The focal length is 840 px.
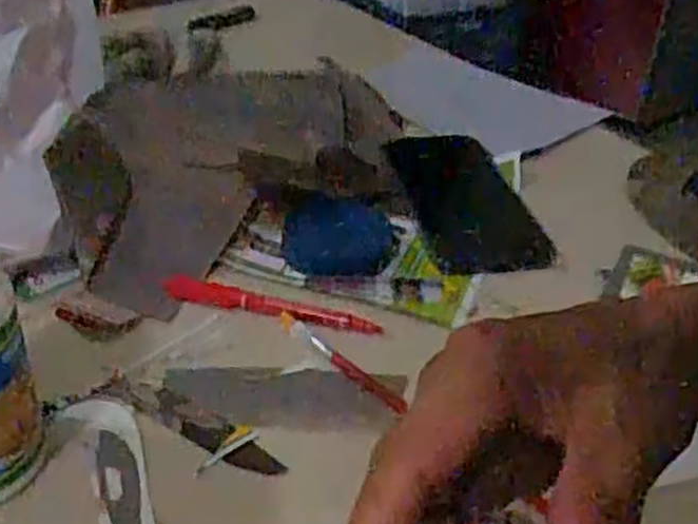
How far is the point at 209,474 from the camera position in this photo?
1.267 feet

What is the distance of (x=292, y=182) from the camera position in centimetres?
57.8

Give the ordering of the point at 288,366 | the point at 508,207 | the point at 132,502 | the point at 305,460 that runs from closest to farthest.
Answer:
1. the point at 132,502
2. the point at 305,460
3. the point at 288,366
4. the point at 508,207

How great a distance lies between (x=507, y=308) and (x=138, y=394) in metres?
0.220

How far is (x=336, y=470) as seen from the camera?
0.398 meters

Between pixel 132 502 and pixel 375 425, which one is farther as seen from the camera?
pixel 375 425

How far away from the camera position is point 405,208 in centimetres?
58.2

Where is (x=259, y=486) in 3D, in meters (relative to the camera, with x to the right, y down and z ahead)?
(-0.042, 0.105, 0.388)

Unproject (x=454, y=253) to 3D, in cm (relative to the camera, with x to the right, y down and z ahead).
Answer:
(6.8, -0.5, 55.1)

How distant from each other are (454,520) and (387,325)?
0.833ft

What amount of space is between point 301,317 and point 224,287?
52mm

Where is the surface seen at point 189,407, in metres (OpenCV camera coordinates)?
(-0.081, 0.074, 0.420)

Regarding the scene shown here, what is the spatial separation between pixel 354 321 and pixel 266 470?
120 mm

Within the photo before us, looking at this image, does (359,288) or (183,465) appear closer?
(183,465)

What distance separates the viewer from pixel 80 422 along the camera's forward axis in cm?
40.5

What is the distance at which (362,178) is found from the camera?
1.934 ft

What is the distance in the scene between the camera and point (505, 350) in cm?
25.8

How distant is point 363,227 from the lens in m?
0.562

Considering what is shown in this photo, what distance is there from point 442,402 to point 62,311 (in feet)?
0.952

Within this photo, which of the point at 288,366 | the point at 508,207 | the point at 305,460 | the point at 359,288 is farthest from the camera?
the point at 508,207

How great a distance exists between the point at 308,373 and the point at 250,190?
17.5 centimetres

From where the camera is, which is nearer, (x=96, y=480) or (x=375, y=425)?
(x=96, y=480)

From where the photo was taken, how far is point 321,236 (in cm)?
55.2
